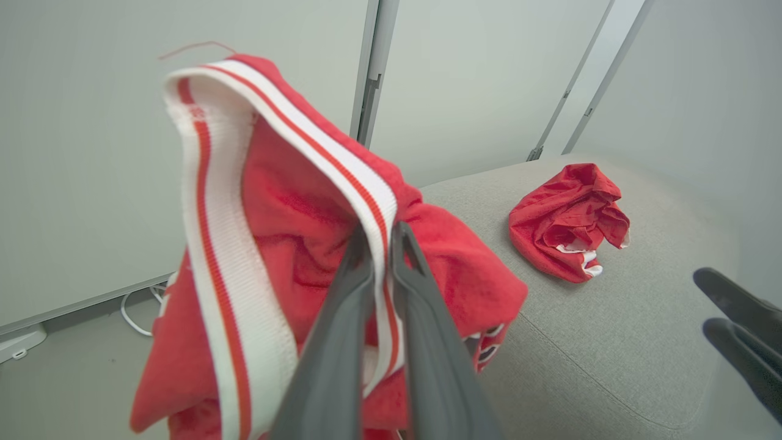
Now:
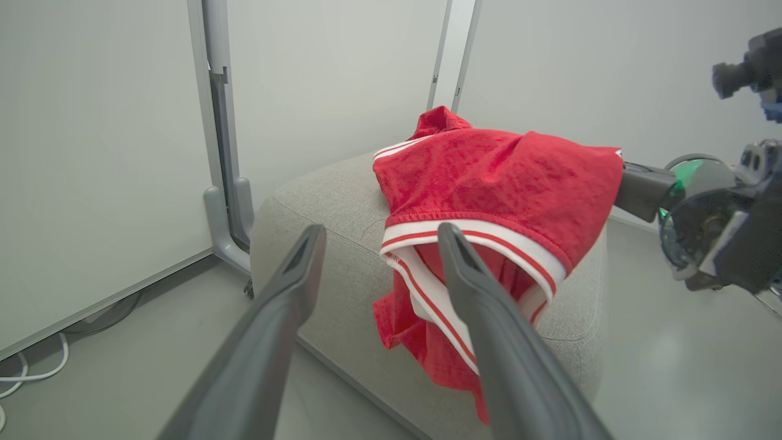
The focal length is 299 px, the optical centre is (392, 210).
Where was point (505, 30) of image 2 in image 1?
[663, 57]
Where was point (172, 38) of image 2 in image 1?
[347, 49]
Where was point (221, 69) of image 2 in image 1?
[376, 76]
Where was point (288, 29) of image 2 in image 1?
[440, 42]
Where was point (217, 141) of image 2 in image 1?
[357, 136]
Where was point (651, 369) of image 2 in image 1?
out of view
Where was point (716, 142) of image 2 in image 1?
out of view
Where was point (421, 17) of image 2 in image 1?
[569, 30]
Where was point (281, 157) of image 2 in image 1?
[402, 156]
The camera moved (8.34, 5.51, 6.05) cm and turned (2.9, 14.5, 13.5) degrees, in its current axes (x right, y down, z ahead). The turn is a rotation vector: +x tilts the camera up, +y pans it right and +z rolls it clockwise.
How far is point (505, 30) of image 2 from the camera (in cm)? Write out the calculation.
Match in image 1: (663, 57)
Lens distortion: too large to triangulate
Depth ≈ 121.1 cm
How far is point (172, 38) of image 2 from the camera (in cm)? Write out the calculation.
Match in image 1: (347, 49)
Lens distortion: too large to triangulate
Depth ≈ 52.3 cm
